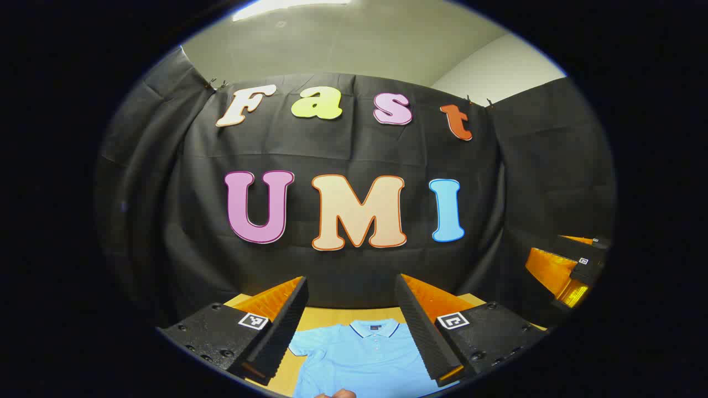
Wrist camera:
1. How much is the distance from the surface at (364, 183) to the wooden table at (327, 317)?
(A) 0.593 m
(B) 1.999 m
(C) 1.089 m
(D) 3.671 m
A
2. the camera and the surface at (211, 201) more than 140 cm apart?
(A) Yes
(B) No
B
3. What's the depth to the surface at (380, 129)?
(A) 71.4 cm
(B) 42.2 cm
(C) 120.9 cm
A
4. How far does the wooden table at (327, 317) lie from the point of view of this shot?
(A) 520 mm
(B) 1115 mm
A
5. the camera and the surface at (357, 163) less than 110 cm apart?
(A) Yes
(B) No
A
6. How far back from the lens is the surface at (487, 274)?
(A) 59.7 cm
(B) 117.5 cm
A
